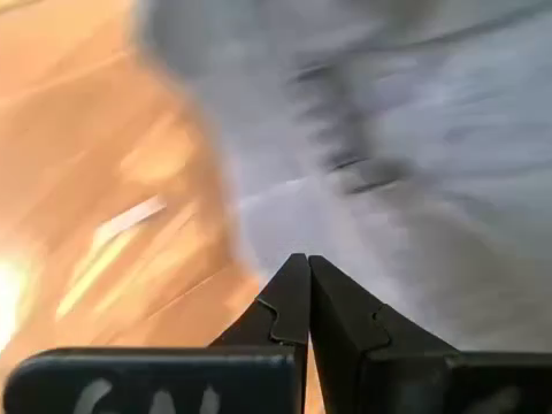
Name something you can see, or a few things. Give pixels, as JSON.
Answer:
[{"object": "blurred grey hat", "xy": [461, 137]}]

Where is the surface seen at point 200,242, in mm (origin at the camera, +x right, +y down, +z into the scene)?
(-52, 24, 255)

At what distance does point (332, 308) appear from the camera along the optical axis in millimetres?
75

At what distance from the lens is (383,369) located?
0.174ft

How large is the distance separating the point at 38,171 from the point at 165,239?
8.1 cm

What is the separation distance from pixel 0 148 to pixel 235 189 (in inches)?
5.36

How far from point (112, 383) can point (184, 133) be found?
22.3 centimetres

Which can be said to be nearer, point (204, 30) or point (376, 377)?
point (376, 377)

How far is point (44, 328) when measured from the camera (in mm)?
217

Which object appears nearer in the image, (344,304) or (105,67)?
(344,304)

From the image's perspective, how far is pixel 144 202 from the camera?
0.236 meters

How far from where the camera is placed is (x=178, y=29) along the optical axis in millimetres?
235

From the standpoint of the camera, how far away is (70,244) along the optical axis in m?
0.219

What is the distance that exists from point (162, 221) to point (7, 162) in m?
0.089

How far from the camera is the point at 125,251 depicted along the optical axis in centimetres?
23.4

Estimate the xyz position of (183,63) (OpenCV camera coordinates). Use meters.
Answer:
(-0.059, -0.091, 0.238)

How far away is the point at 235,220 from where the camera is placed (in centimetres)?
26.5

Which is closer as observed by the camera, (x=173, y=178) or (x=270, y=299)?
(x=270, y=299)
